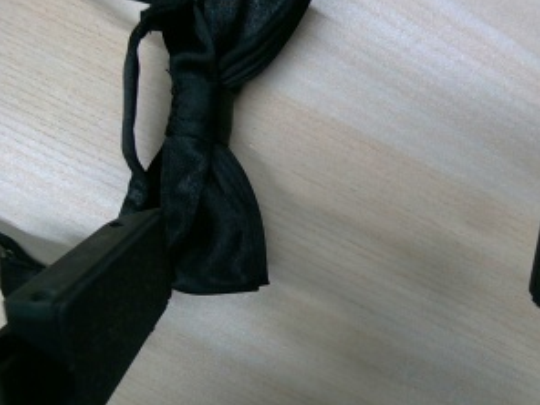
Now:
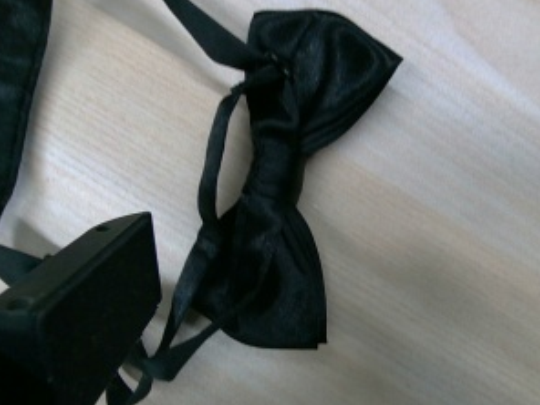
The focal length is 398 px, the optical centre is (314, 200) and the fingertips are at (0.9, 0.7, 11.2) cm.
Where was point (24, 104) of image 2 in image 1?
out of view
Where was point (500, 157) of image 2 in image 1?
[442, 77]
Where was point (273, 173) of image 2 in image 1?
[193, 109]
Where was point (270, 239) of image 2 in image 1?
[197, 180]
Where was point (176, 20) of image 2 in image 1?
out of view
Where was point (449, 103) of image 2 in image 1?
[383, 23]
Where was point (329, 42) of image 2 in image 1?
out of view
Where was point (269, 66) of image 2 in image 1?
out of view
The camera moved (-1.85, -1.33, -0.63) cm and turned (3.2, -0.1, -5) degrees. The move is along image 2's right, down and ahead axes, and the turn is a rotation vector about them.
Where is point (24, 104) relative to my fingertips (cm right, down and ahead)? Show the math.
Match in image 1: out of view, so can't triangulate
Depth ≈ 13.1 cm
Right of the camera ≈ -9.7 cm
Down from the camera ≈ -3.2 cm
Offset = (right, down, depth) - fingertips = (-9.7, -3.2, 13.1) - (0.9, 0.7, 11.2) = (-10.6, -3.9, 1.9) cm
Between the fingers? no
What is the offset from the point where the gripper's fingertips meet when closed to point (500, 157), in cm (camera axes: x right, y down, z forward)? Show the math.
Match in image 1: (442, 77)
Lens distortion: small
With the camera's turn undone = (442, 77) rotated by (-3.2, 0.1, 5) degrees = (450, 112)
Shift in x = 450 - 500 = -50 px
Pixels from centre = 450 - 314 = 136 px
Depth = (focal length · move right - pixels from centre · move ahead) / shift = (398 · (-1.85) - 136 · (-0.63)) / (-50) = (-736.3 - (-85.68)) / (-50) = -650.62 / (-50) = 13.0 cm
Right of the camera = (x - centre x) · depth / focal length = (500 - 314) · 13.0 / 398 = 6.1 cm
Down from the camera = (y - centre y) · depth / focal length = (157 - 200) · 13.0 / 398 = -1.4 cm
Offset = (right, down, depth) - fingertips = (6.1, -1.4, 13.0) - (0.9, 0.7, 11.2) = (5.2, -2.1, 1.8) cm
Between the fingers? no
